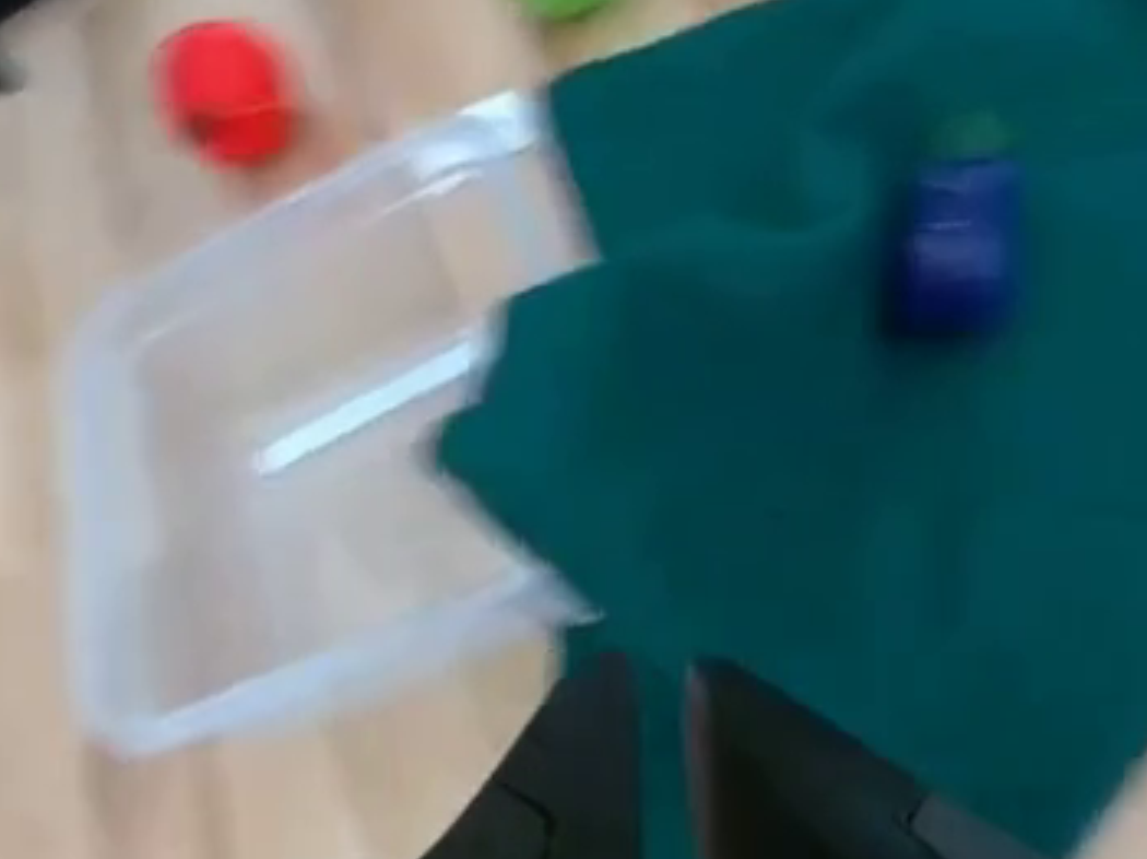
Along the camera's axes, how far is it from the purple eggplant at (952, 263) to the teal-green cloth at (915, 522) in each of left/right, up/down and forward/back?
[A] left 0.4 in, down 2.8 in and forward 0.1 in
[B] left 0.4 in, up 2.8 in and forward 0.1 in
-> A
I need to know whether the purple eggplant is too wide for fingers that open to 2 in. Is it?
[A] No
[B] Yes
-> A
